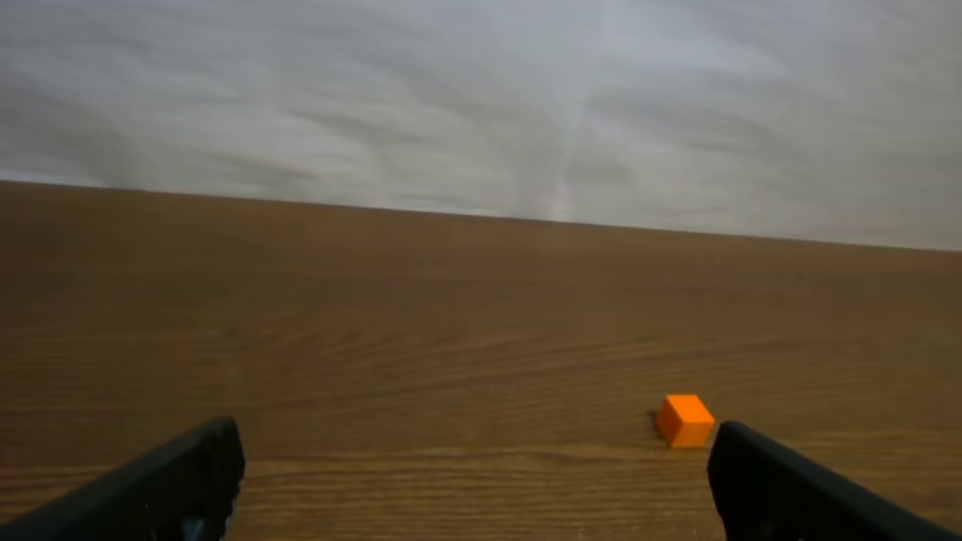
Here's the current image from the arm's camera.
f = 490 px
side shift to align with the orange cube (mm; use signs: + is right) = 137
approach-axis distance from the fingertips to the orange cube (mm) = 192
